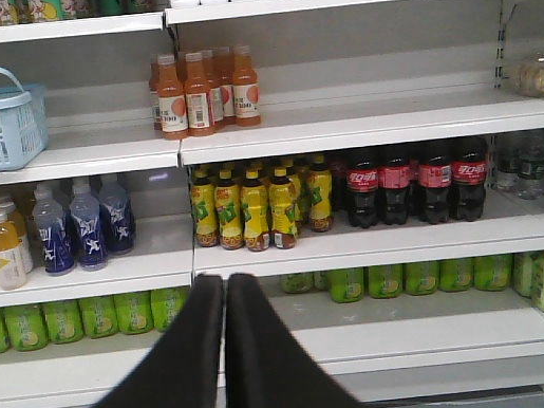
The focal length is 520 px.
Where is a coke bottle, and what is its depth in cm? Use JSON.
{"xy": [469, 166], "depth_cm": 130.4}
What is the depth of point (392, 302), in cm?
147.8
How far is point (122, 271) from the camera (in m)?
1.123
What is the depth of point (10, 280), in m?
1.094
